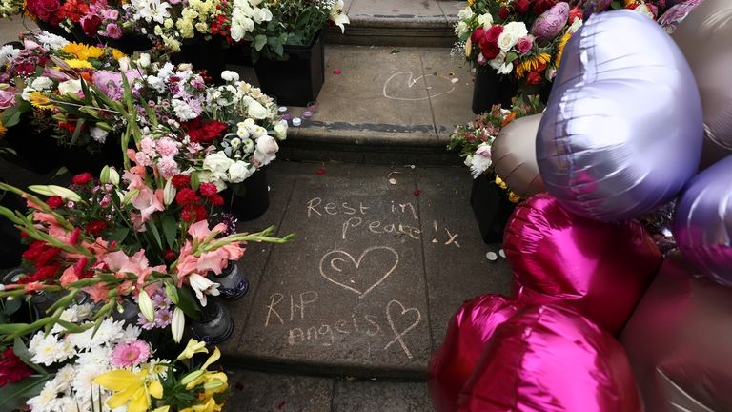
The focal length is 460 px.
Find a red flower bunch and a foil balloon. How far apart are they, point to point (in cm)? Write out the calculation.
Red flower bunch: at (194, 198), depth ≈ 137.4 cm
Foil balloon: at (620, 120), depth ≈ 79.9 cm
Offset in the image plane ≈ 95.5 cm
Depth offset = 137.4 - 79.9 = 57.5 cm
Distance = √(offset in the image plane² + depth offset²) = √(95.5² + 57.5²) = 111.5 cm
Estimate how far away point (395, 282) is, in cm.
204.5
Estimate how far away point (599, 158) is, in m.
0.81
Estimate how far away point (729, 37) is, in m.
0.87
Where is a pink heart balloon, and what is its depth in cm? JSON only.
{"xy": [579, 260], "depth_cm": 103.5}
